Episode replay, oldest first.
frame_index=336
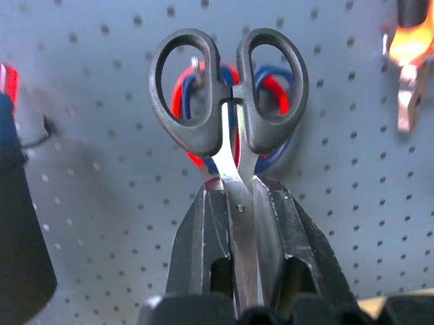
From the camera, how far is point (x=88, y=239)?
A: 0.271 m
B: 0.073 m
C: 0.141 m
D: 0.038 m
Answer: A: 0.271 m
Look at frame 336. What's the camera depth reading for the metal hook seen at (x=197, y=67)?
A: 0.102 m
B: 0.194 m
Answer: B: 0.194 m
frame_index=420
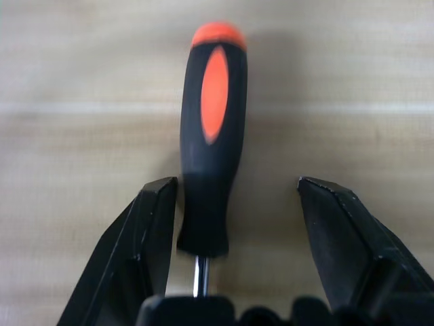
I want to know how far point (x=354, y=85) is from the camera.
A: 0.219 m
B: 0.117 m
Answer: B: 0.117 m
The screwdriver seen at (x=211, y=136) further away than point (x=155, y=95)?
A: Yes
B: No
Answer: B: No
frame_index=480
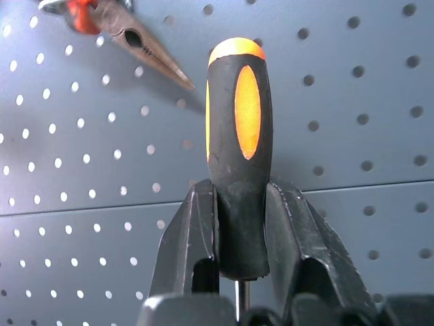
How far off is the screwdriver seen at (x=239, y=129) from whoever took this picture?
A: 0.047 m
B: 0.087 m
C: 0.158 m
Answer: B: 0.087 m
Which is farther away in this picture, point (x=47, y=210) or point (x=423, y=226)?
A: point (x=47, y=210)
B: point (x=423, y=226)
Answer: A: point (x=47, y=210)
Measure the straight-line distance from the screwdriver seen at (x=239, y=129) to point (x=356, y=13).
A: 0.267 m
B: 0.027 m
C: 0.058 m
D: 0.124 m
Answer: D: 0.124 m
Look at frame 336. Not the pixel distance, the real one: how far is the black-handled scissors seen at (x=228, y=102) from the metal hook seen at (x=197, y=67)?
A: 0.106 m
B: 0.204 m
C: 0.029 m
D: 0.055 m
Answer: A: 0.106 m
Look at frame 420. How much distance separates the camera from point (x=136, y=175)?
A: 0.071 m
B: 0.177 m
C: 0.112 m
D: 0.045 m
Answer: C: 0.112 m
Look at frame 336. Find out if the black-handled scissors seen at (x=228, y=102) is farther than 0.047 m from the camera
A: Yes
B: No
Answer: A: Yes
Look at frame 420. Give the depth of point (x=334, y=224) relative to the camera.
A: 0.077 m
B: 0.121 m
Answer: A: 0.077 m
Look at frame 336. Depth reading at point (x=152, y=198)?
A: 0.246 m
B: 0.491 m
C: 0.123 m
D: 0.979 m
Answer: A: 0.246 m
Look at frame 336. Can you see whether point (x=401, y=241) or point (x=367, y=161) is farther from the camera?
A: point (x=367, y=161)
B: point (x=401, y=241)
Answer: B: point (x=401, y=241)
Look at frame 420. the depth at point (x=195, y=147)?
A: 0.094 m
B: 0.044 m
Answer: A: 0.094 m
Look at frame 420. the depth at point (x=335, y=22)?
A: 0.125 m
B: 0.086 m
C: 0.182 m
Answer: A: 0.125 m
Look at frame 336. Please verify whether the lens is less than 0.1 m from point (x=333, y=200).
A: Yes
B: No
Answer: B: No
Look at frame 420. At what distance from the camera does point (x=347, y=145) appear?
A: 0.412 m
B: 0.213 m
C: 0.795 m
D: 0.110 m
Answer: D: 0.110 m
